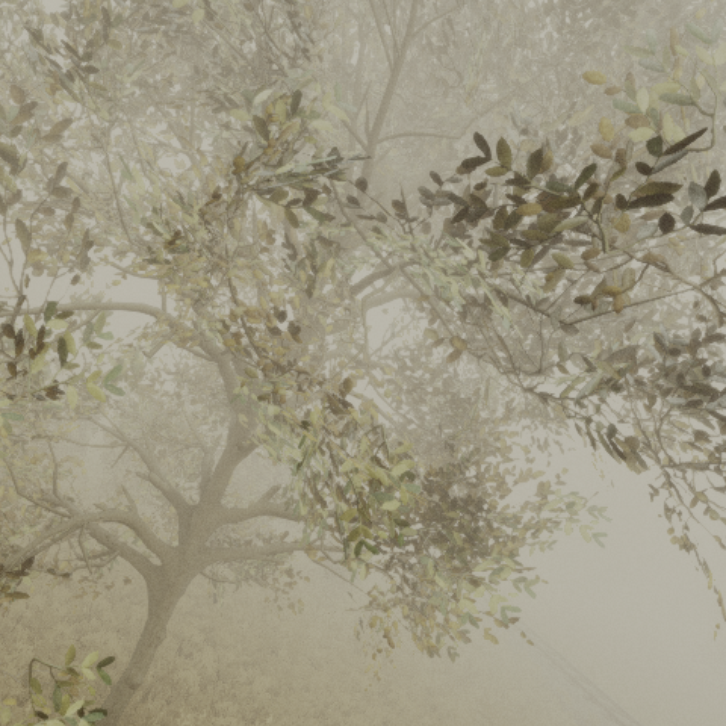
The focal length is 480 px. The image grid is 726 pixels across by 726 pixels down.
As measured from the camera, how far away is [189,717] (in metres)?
8.76

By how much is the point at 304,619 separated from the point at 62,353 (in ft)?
50.9

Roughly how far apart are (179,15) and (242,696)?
1191 centimetres

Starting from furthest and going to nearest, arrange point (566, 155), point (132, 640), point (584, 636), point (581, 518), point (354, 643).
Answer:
1. point (581, 518)
2. point (584, 636)
3. point (354, 643)
4. point (132, 640)
5. point (566, 155)

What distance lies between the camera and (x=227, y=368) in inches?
307

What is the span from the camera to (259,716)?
10.2m

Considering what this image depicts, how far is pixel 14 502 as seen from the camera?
6.72 meters

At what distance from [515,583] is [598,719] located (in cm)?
1907

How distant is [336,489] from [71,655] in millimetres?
2931

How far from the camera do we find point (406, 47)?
5947mm

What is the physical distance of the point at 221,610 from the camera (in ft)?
42.9

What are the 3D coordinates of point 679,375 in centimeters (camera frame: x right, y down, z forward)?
(231, 10, 371)

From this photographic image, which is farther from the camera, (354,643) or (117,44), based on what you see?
(354,643)

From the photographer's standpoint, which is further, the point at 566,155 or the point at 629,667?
the point at 629,667

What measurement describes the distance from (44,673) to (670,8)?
1450 centimetres

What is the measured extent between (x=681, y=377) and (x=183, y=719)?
32.8ft

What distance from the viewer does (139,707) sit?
27.4 ft

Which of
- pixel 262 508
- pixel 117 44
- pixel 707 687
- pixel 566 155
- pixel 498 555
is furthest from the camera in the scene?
pixel 707 687

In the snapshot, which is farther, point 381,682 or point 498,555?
point 381,682

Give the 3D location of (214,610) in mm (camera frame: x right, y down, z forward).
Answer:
(-4136, 6797, 13060)

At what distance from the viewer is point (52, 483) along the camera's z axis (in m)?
7.85

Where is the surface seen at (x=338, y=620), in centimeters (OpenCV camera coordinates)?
(-97, 935, 1750)
